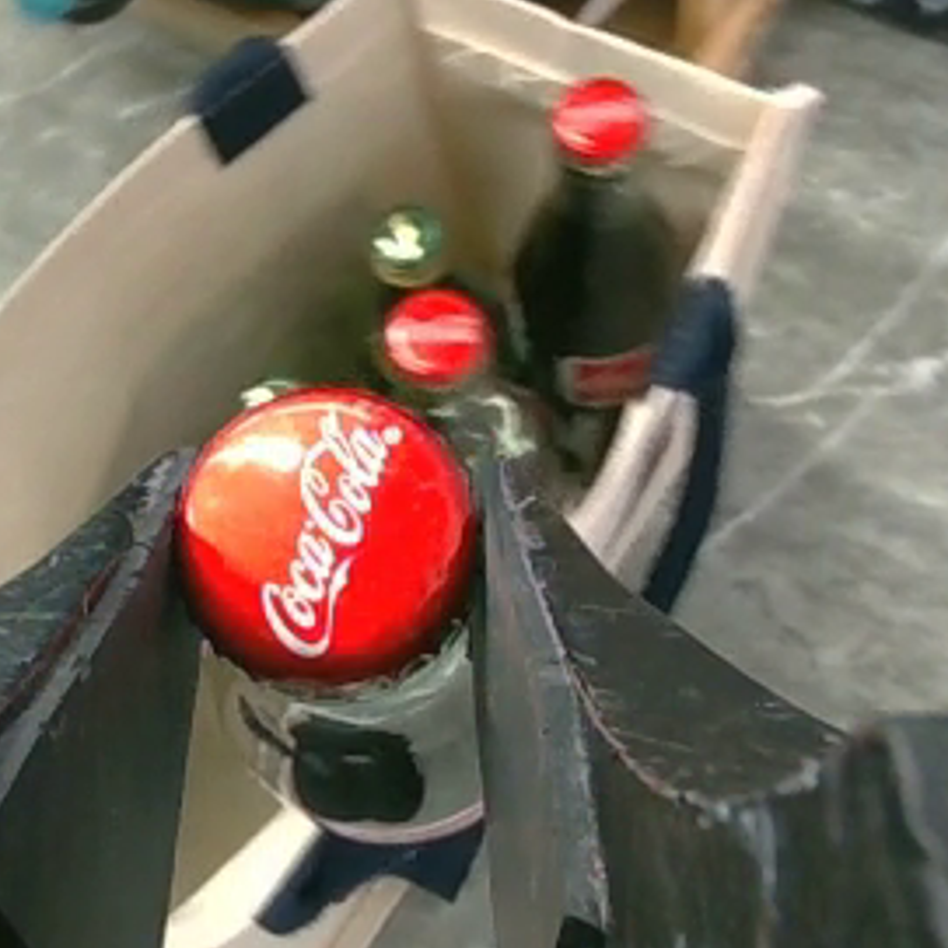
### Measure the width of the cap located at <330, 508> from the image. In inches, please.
Something like 1.0 inches.

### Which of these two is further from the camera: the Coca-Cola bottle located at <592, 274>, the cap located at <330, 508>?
The Coca-Cola bottle, by depth.

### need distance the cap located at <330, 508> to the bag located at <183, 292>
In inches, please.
About 15.1 inches, straight-line.

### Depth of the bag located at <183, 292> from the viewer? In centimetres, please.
That's 49.7 centimetres.

